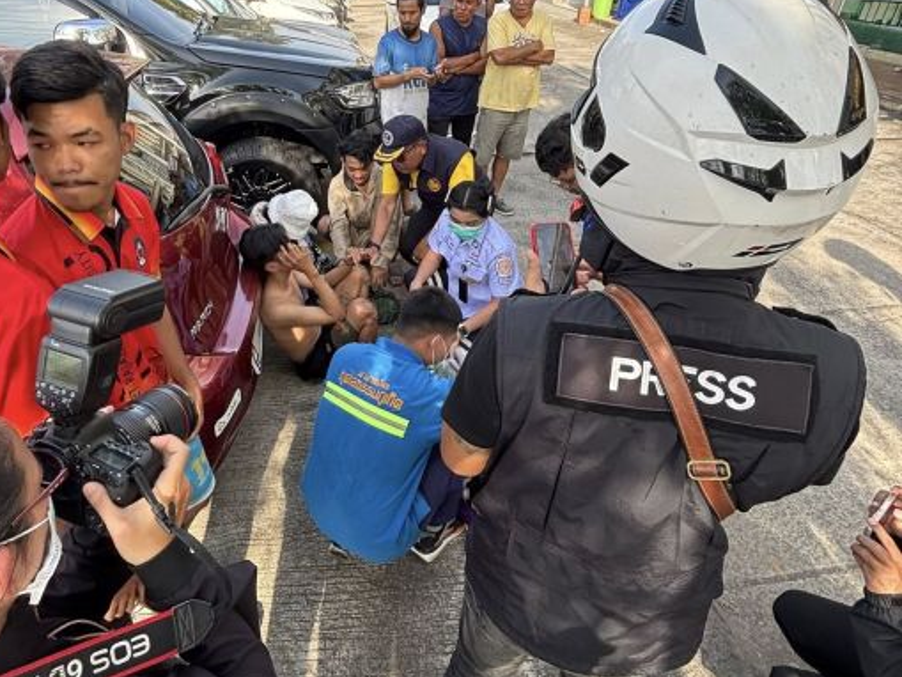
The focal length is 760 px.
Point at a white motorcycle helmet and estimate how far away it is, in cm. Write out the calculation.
Pixel: (725, 123)
Edges: (608, 225), (839, 20)
Size in pixels = sqrt((839 - 608)**2 + (225 - 20)**2) = 309 px
Physical size ~ 29.4 cm
Depth = focal length * physical size / size in pixels = 760 * 29.4 / 309 = 72.3 cm
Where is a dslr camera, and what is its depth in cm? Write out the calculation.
Pixel: (91, 389)
Edges: (96, 529), (103, 273)
Size in pixels = sqrt((103 - 96)**2 + (529 - 273)**2) = 256 px
Physical size ~ 25.7 cm
Depth = focal length * physical size / size in pixels = 760 * 25.7 / 256 = 76.3 cm
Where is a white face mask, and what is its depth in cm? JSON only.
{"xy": [45, 564], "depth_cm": 65.0}
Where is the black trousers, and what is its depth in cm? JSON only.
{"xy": [823, 676], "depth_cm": 127.5}
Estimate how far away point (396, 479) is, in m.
1.476
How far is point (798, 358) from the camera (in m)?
0.755
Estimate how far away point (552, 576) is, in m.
0.934
